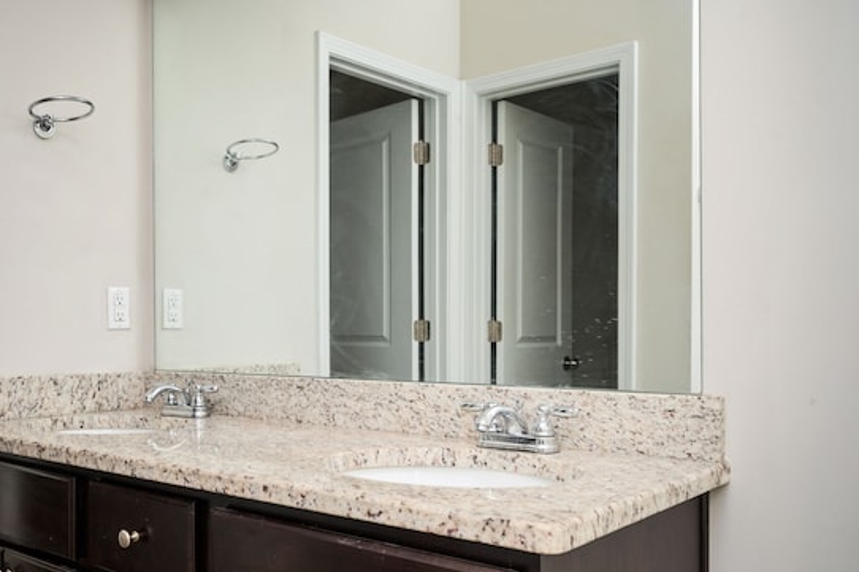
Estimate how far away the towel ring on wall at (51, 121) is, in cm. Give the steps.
Endpoints: (33, 133), (92, 101)
Physical span ≈ 16.0 cm
Apparent span = √((92 - 33)² + (133 - 101)²) = 67 px
Focal length ≈ 790 px
Depth = focal length × physical span / apparent span = 790 × 16.0 / 67 = 188.7 cm
